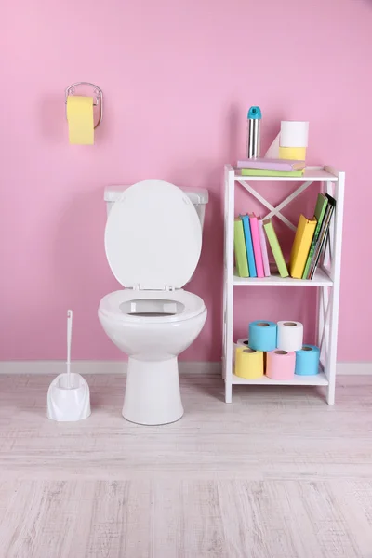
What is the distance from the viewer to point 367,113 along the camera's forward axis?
3.08m

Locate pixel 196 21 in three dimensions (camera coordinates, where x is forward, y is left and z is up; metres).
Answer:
(2.99, -0.04, 1.03)

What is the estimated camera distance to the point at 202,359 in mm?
3328

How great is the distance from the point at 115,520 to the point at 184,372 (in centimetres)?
122

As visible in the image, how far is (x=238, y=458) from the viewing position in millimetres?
2531

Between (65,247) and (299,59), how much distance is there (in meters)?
1.25

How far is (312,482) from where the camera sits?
2.38 metres

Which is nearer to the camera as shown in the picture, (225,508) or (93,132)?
(225,508)

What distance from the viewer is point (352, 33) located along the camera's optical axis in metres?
3.01

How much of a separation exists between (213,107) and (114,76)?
420 millimetres

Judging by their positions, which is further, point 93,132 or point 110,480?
point 93,132

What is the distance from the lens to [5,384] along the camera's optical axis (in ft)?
10.5

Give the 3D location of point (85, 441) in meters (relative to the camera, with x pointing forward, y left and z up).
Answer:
(2.66, 0.36, -0.58)

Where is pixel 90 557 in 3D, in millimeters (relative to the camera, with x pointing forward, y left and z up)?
(1985, 253, -740)

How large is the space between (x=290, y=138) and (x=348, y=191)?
1.37 feet

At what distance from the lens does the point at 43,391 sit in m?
3.11

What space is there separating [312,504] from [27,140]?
1828 mm

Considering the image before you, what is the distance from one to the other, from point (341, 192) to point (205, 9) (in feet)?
3.01

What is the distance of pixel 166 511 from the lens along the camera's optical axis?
2.21 m

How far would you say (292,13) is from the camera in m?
2.99

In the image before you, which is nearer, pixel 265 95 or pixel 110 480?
pixel 110 480
